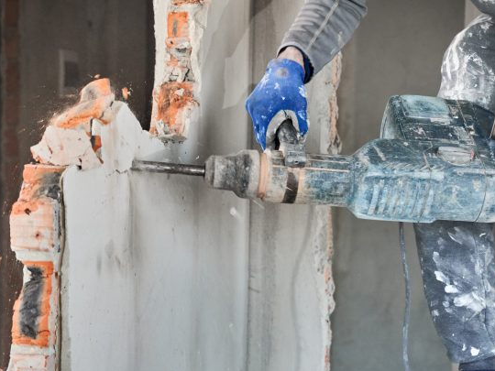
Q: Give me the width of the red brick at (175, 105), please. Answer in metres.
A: 0.11
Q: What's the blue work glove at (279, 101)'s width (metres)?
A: 0.11
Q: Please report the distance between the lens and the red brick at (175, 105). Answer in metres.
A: 2.22
